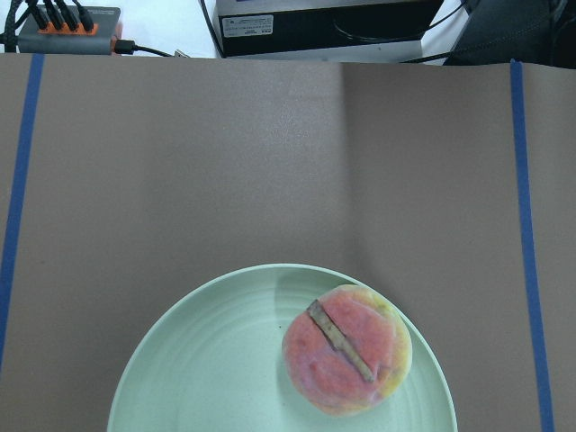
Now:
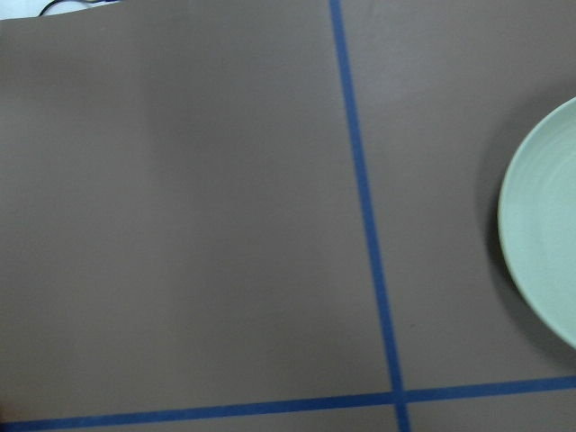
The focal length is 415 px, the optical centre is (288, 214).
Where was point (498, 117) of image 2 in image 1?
[172, 272]
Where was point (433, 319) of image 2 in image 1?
out of view
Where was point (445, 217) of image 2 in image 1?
[84, 384]
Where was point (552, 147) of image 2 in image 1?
[209, 320]
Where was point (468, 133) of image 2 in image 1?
[135, 285]
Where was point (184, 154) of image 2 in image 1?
out of view
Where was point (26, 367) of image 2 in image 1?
out of view
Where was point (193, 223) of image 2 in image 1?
out of view
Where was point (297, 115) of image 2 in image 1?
out of view
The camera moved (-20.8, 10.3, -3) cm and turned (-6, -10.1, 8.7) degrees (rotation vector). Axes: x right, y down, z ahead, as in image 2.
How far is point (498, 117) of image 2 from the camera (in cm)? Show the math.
In image 1: (172, 272)
Lens distortion: small
Without the rotation = (172, 272) rotated by (6, 10.1, -8.7) degrees = (255, 238)
Parallax in x = 255 - 498 = -243 px
Pixels from centre = 255 - 288 = -33 px
Depth = (focal length * move right - pixels from centre * move ahead) / parallax = (415 * (-20.8) - (-33) * (-3)) / (-243) = (-8632 - 99) / (-243) = -8731 / (-243) = 35.9 cm
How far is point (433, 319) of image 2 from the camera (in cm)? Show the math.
In image 1: out of view, so can't triangulate
Estimated depth: about 35.0 cm
